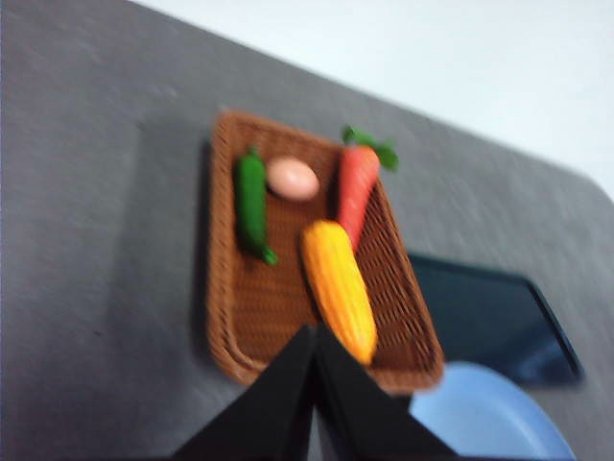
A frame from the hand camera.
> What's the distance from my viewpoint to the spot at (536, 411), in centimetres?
43.6 centimetres
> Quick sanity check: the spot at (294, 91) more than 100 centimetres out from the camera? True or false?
false
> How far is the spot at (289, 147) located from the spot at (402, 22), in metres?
0.396 metres
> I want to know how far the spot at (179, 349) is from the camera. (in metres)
0.334 metres
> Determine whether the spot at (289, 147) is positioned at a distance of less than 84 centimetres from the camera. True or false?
true
